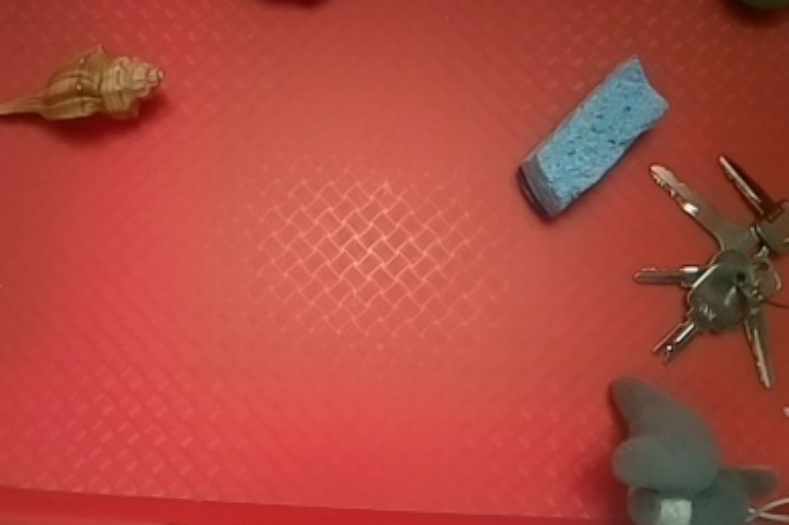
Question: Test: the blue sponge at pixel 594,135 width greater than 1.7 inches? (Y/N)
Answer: N

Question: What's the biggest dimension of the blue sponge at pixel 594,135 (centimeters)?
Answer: 7.5 centimeters

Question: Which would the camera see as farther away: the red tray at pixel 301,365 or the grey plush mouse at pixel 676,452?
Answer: the red tray

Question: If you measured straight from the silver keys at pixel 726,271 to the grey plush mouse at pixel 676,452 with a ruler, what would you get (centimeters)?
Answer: 9.7 centimeters

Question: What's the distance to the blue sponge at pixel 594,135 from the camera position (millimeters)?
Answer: 284 millimeters

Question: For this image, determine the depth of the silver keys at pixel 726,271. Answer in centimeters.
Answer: 29.2 centimeters

